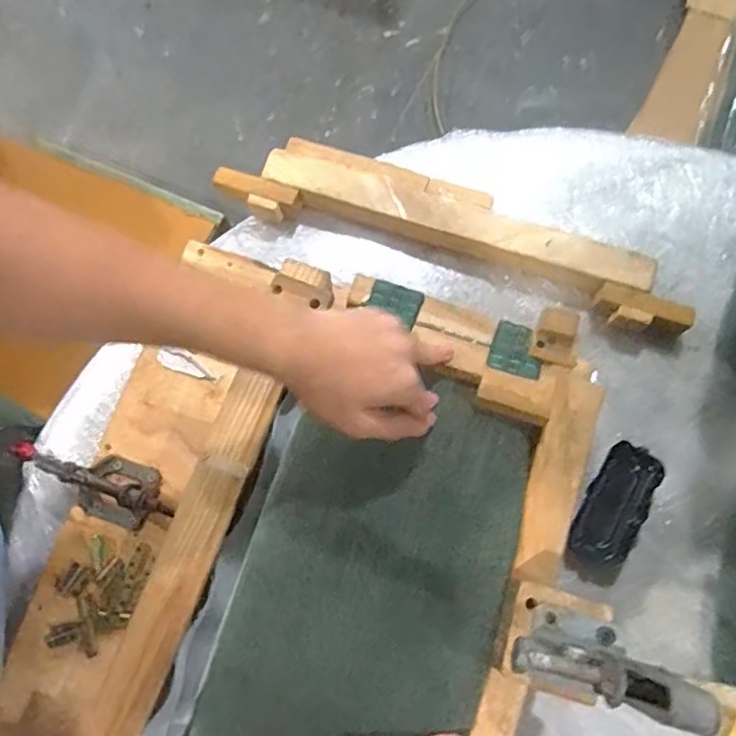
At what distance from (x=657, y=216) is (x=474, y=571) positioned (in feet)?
1.397

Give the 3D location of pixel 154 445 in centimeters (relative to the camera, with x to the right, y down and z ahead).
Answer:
(-20.5, 7.5, 58.8)

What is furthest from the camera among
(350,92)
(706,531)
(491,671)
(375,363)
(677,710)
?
(350,92)

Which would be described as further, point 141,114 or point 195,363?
point 141,114

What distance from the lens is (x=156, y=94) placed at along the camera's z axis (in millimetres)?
1626

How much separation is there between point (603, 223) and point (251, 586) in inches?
19.85

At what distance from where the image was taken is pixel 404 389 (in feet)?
1.460

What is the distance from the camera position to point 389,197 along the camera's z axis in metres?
0.616

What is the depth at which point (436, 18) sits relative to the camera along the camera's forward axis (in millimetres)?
1714

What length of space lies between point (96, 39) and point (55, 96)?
7.85 inches

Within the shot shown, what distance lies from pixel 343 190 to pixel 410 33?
1.310 metres

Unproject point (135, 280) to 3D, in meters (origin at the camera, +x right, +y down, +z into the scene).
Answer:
(-0.141, -0.053, 0.372)

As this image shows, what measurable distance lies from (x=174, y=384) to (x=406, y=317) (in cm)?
23.3

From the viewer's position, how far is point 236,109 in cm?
161.9

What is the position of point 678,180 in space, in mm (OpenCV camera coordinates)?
(337, -203, 664)

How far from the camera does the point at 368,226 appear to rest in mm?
643

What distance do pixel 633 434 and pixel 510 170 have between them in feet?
1.008

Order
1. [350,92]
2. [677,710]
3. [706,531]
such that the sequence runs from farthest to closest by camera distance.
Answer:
1. [350,92]
2. [706,531]
3. [677,710]

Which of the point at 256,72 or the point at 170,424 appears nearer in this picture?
the point at 170,424

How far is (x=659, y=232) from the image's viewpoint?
0.650 meters

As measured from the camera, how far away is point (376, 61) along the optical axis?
64.88 inches

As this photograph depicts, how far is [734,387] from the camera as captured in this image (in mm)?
604

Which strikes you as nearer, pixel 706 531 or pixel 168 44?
pixel 706 531
